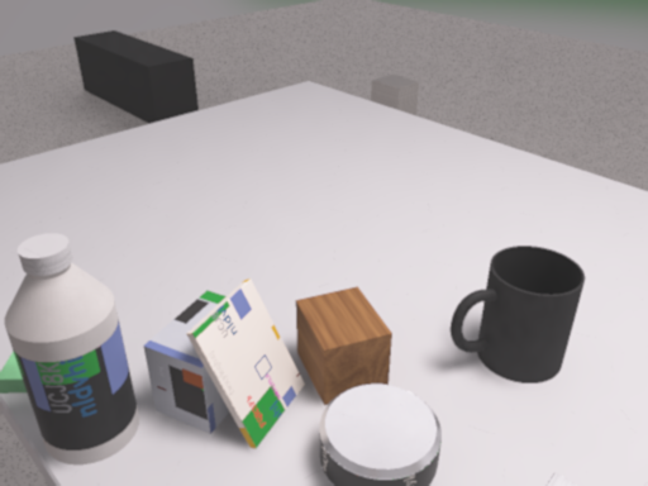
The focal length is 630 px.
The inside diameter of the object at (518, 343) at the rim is 3 in.
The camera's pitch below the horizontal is 31°.
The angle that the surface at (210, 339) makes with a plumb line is 27°.
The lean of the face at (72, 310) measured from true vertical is 34°.
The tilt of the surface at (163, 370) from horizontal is 90°.
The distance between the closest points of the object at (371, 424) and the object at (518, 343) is 3 in.
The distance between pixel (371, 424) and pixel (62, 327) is 8 in.
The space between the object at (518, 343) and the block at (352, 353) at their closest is 2 in.
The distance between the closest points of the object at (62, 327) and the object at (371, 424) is 6 in.
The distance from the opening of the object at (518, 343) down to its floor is 3 in.
